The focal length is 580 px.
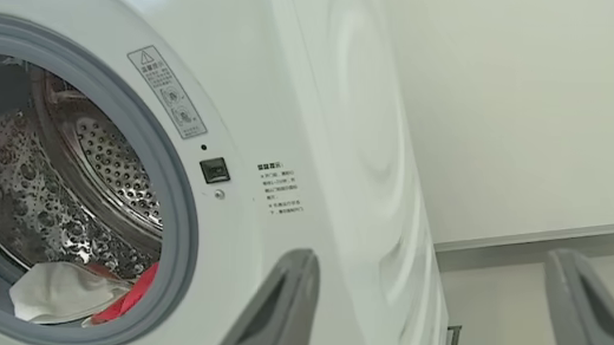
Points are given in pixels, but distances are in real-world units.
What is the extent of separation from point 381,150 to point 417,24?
1.184 ft

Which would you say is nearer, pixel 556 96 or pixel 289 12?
pixel 289 12

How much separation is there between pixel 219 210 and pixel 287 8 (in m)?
0.18

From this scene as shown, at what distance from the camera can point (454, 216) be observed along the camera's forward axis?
107.2 centimetres

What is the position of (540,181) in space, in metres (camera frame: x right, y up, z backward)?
(0.418, -0.010, -1.003)

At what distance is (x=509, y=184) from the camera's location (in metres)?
1.02

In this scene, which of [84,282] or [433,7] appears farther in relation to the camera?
[433,7]

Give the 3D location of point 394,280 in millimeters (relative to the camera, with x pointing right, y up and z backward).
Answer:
(99, -121, -646)

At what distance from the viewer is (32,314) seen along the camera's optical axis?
2.111ft

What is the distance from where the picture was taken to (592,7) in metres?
0.89

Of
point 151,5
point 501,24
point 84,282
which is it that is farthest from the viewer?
point 501,24

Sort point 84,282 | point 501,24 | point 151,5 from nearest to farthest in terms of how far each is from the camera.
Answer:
point 151,5 < point 84,282 < point 501,24

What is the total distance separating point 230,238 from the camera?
1.747ft

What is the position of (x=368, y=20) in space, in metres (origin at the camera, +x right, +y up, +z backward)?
(0.080, 0.190, -0.759)

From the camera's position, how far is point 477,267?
1173 millimetres

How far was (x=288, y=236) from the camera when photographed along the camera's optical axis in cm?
49.7

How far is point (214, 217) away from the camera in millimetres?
534

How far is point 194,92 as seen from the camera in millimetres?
495

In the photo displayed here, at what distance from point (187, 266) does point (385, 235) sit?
221 mm

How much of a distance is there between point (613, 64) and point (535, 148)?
184 mm

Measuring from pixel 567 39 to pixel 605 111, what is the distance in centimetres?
13.8

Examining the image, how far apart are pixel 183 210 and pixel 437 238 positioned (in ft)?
2.19

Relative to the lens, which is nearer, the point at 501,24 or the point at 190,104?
the point at 190,104
